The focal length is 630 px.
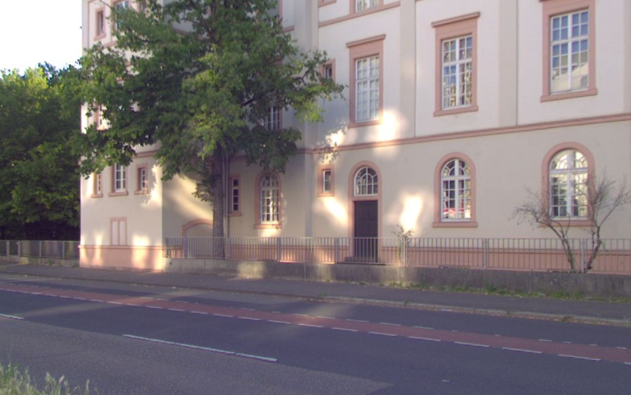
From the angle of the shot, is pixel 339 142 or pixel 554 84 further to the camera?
pixel 339 142

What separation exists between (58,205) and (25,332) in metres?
25.1

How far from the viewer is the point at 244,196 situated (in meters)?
27.1

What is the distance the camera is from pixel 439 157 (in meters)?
22.4

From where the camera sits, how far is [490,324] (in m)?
12.0

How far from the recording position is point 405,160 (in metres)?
23.1

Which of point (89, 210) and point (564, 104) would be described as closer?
point (564, 104)

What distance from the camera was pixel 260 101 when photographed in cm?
2321

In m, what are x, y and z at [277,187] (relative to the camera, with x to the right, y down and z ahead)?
(-1.59, -0.39, 26.05)

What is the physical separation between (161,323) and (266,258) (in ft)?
50.6

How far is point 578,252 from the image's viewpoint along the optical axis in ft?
64.1

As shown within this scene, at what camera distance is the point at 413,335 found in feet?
33.2

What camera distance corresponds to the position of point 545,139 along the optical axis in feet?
67.0

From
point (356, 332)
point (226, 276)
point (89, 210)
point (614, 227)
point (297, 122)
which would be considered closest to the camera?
point (356, 332)

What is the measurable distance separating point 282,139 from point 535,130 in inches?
328

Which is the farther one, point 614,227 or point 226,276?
point 226,276

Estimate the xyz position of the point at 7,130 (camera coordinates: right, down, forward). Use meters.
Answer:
(-17.47, -3.75, 34.39)

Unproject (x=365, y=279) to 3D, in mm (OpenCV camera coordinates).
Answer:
(1450, 2396, 19008)

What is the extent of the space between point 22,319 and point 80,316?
106 centimetres

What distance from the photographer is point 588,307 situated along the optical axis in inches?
556

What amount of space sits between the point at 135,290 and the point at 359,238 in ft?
29.3

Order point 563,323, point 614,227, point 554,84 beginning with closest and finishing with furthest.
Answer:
1. point 563,323
2. point 614,227
3. point 554,84

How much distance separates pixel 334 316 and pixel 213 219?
585 inches
